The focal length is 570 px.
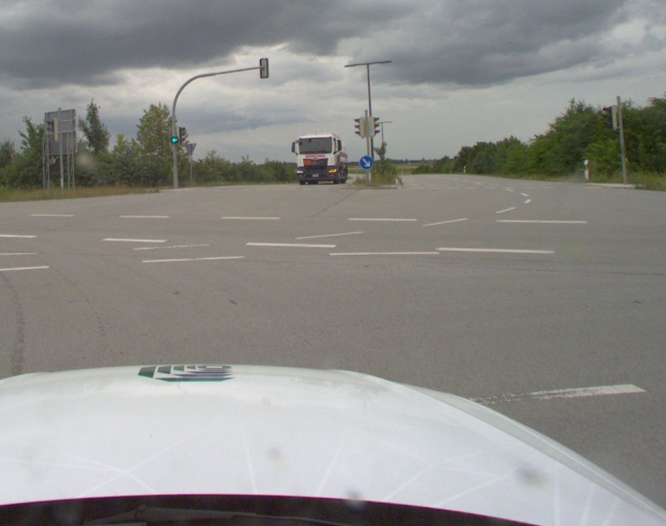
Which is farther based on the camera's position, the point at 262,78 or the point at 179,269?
the point at 262,78

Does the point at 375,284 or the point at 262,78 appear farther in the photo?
the point at 262,78

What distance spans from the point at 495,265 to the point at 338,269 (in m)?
1.89

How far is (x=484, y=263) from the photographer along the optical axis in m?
8.18

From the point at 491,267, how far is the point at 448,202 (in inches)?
370

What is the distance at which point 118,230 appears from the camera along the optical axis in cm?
1146

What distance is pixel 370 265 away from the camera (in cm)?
795

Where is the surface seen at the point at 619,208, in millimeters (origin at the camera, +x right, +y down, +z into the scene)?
(6129, -1360, 14971)

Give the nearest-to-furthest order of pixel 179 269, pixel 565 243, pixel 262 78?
pixel 179 269, pixel 565 243, pixel 262 78

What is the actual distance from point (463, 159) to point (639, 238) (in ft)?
257

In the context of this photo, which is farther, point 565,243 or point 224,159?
point 224,159

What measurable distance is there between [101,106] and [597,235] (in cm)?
3048

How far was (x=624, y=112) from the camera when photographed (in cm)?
3250

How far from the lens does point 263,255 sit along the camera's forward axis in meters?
8.77

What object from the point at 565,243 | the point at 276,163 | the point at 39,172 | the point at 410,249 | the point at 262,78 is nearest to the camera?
the point at 410,249

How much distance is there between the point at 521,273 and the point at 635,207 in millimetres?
9164

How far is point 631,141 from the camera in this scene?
1262 inches

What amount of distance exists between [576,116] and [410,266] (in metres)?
36.7

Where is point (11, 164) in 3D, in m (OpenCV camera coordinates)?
(-19.51, -5.48, 30.97)

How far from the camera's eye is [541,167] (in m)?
41.4

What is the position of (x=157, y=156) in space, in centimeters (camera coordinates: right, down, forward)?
(-1063, -613, 3304)

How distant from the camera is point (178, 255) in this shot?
851 cm

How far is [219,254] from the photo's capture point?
873cm
